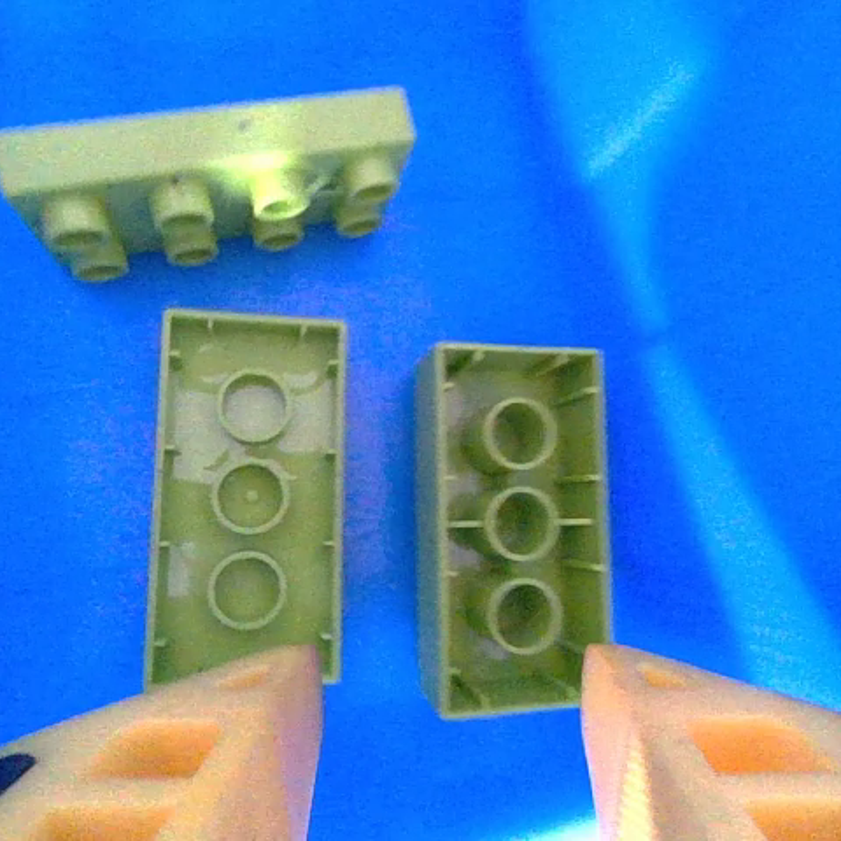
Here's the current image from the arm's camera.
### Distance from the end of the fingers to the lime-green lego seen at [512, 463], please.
4.6 centimetres.

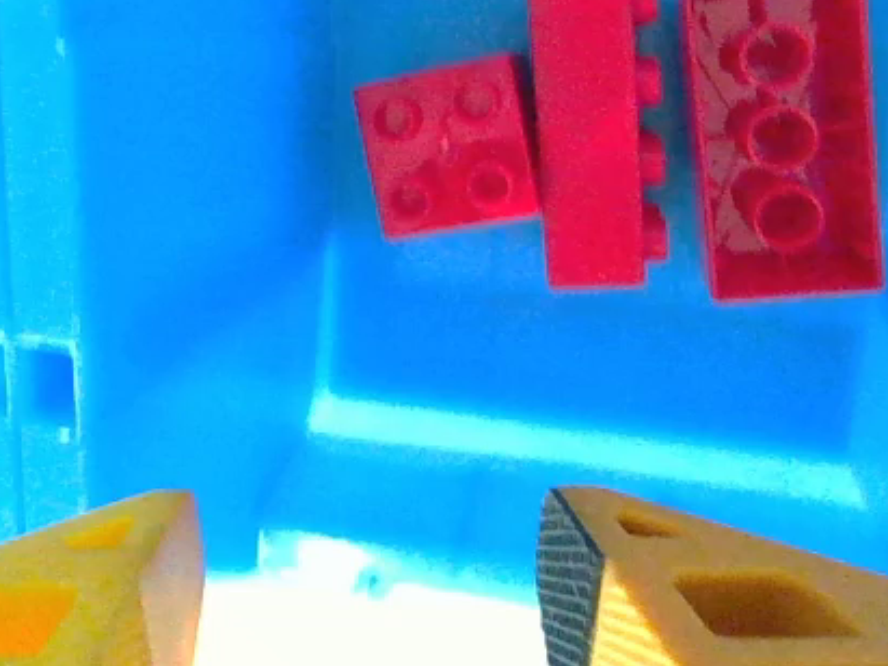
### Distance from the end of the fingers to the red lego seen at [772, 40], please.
12.9 centimetres.

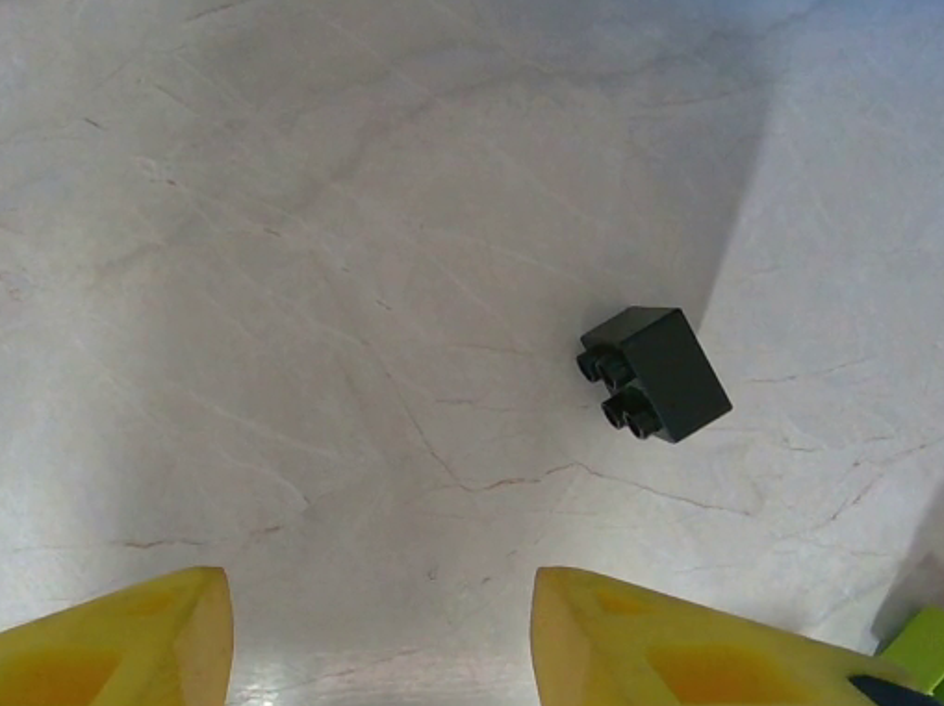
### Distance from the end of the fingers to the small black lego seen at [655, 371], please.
12.5 centimetres.

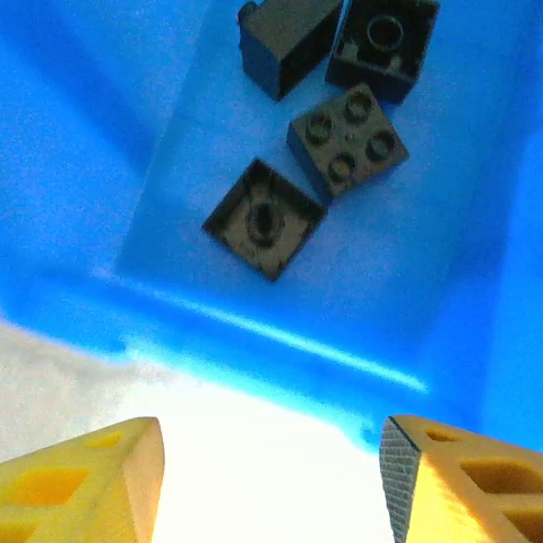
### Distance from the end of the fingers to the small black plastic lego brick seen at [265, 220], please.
8.7 centimetres.

